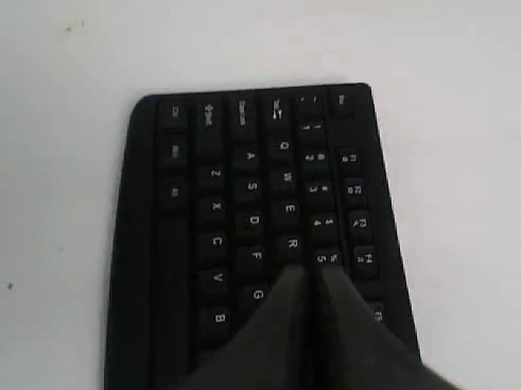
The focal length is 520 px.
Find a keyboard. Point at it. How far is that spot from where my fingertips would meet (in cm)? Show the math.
Where the fingertips would meet: pixel (312, 330), depth ≈ 12.0 cm
Keyboard: pixel (247, 183), depth ≈ 27.9 cm
Ahead = object depth - fingertip depth = 27.9 - 12.0 = 15.9 cm
Right of the fingertips ≈ -3.2 cm
Down from the fingertips ≈ -3.4 cm
Distance = √(ahead² + right² + down²) = √(15.9² + (-3.2)² + (-3.4)²) = 16.6 cm
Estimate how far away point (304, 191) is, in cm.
28.1
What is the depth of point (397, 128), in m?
0.323
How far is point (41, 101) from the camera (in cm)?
31.3
